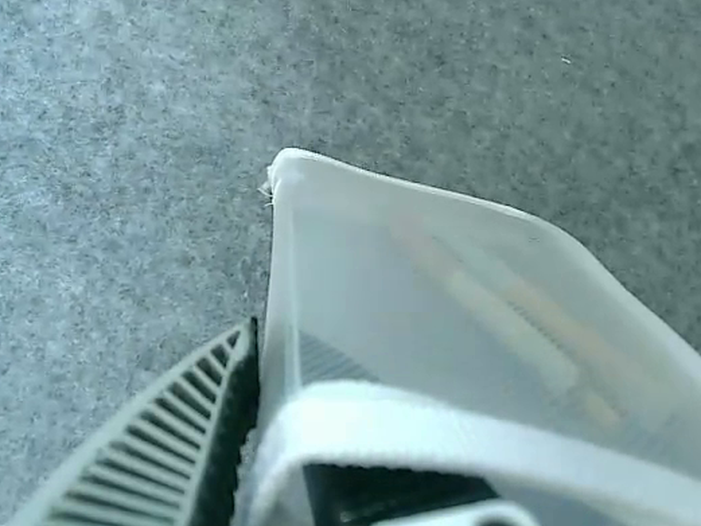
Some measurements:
Question: Range to the spot at pixel column 248, row 299?
(1) 9.8 inches (2) 24.2 inches (3) 15.4 inches
Answer: 1

Question: What is the distance between the camera and the spot at pixel column 684, row 228?
(1) 5.2 inches (2) 3.6 inches (3) 11.1 inches (4) 7.6 inches
Answer: 3

Question: The spot at pixel column 363, row 394 is how far from the camera?
(1) 1.9 inches (2) 0.9 inches (3) 4.0 inches
Answer: 3

Question: Please tell me the depth of the spot at pixel column 85, row 26 as seen from the camera.
(1) 10.3 inches (2) 20.8 inches (3) 5.1 inches
Answer: 1

